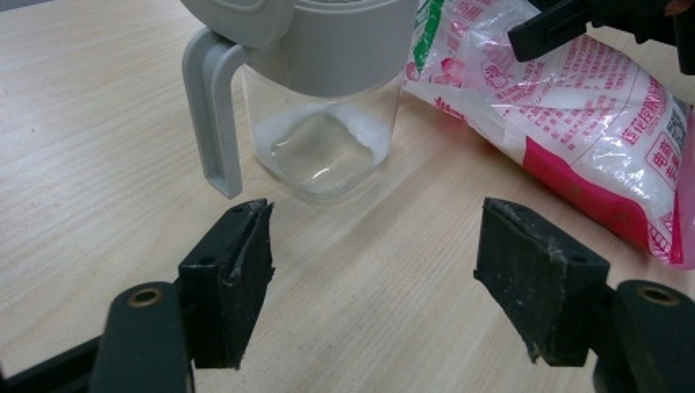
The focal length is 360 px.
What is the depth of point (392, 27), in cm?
14.4
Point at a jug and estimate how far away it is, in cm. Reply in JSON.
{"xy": [317, 51], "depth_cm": 13.6}
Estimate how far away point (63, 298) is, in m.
0.154
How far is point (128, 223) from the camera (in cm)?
18.4
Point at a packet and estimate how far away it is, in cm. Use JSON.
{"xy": [571, 110], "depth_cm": 19.0}
